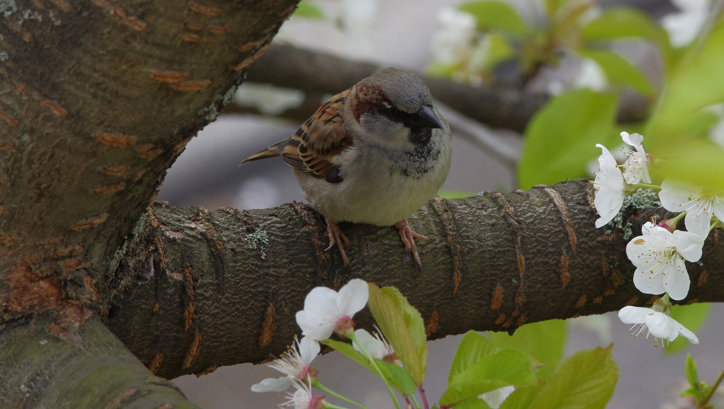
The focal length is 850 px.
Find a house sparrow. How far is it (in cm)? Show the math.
Pixel: (370, 155)
Edges: (311, 204), (431, 104)
Apparent span = √((431 − 311)² + (204 − 104)²) = 156 px
Physical span ≈ 7.5 cm
Depth = focal length × physical span / apparent span = 850 × 7.5 / 156 = 40.9 cm
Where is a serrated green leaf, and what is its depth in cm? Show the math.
Pixel: (567, 137)
Edges: (518, 184), (612, 94)
Apparent span = √((612 − 518)² + (184 − 94)²) = 130 px
Physical span ≈ 6.5 cm
Depth = focal length × physical span / apparent span = 850 × 6.5 / 130 = 42.5 cm
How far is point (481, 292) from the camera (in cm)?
35.7
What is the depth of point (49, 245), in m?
0.294
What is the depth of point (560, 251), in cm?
36.2
